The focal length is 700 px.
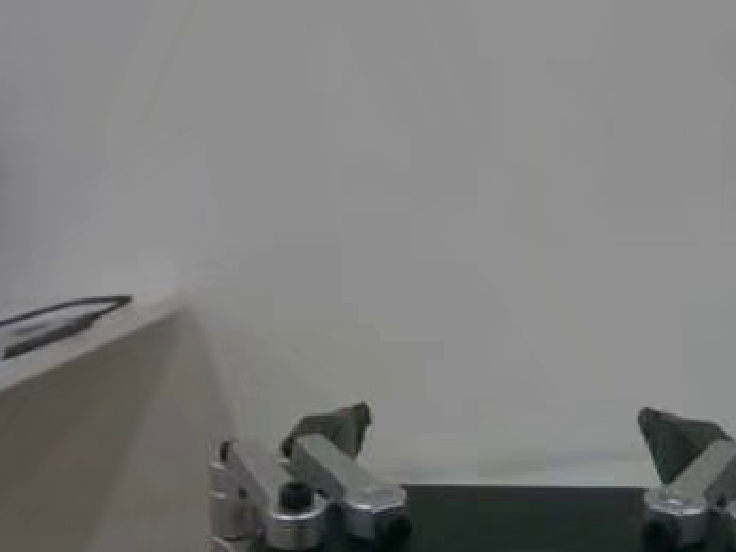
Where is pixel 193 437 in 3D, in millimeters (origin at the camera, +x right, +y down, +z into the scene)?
(-170, 161, 744)

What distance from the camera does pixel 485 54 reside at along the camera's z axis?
62.7cm

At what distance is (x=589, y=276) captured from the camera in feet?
2.077

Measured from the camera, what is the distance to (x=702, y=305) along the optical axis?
0.614m

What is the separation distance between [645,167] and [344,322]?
320 mm

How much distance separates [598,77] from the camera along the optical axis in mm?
607

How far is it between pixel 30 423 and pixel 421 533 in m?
0.720

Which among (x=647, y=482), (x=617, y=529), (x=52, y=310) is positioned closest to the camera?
(x=617, y=529)

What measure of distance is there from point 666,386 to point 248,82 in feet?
1.604

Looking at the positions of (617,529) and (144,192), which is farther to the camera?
(144,192)

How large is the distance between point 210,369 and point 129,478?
14.6 centimetres

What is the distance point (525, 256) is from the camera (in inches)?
25.35

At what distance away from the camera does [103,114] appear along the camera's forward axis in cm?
71.8

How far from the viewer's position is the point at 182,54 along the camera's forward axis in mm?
692

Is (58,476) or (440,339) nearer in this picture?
(440,339)

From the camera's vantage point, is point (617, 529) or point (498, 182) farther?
point (498, 182)

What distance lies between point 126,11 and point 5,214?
9.29 inches

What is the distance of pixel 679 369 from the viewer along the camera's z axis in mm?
627

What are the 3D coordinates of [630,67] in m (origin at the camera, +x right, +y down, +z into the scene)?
(0.237, -0.189, 0.599)

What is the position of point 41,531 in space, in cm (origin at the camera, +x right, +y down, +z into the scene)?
(-33.1, 26.3, 79.4)

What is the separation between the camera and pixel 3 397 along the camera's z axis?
0.777 m

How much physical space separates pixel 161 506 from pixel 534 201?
1.597ft

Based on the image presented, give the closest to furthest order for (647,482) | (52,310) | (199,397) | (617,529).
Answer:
(617,529), (647,482), (52,310), (199,397)
